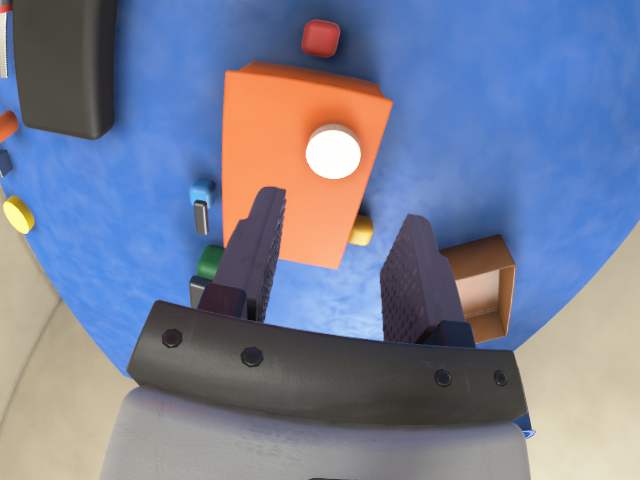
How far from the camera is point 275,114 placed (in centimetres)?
21.5

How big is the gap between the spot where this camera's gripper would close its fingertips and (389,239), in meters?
0.249

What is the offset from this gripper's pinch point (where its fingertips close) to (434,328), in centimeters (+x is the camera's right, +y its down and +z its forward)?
(2.5, 2.8, -4.8)

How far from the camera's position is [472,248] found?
1.144 ft

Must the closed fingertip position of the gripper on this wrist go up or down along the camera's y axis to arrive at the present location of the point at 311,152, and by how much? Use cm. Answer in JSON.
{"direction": "up", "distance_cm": 6.2}

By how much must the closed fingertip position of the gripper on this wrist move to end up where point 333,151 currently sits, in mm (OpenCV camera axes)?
(2, -62, 86)

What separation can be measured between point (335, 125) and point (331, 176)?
4.0 cm

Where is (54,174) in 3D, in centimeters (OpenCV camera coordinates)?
(-39.1, -9.6, 33.0)

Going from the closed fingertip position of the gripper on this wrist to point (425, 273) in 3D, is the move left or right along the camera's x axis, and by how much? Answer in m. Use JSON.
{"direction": "right", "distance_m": 0.027}

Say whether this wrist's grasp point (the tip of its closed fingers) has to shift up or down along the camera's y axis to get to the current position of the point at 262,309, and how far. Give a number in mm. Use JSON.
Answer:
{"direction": "down", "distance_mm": 24}

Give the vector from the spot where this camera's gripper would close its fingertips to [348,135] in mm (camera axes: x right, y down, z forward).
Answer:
(12, -72, 78)

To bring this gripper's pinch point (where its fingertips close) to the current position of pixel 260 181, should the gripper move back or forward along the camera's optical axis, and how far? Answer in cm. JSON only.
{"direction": "forward", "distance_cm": 12.6}

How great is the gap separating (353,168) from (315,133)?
39mm

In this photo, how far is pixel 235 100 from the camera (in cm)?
20.8

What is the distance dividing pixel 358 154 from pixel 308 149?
3.7cm

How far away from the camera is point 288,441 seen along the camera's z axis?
4.8cm

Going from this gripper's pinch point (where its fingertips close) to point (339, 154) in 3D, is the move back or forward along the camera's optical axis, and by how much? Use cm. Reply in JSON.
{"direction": "forward", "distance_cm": 8.8}

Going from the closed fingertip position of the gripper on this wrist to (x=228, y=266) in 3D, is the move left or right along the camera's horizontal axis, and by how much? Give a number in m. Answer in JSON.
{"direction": "left", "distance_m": 0.033}

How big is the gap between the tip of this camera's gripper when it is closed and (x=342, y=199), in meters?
0.137

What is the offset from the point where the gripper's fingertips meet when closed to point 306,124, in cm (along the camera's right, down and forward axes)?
(-1.8, -8.4, 8.8)
